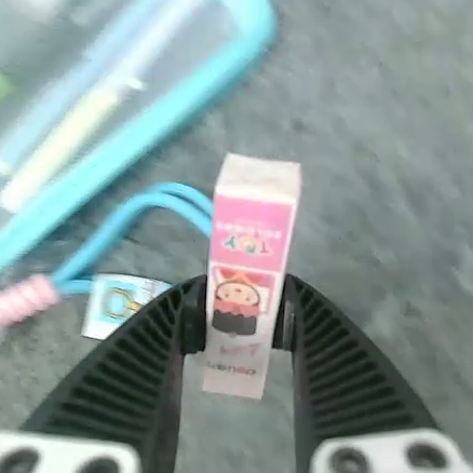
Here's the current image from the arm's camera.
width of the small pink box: 18 millimeters
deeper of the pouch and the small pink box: the pouch
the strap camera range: 215 millimeters
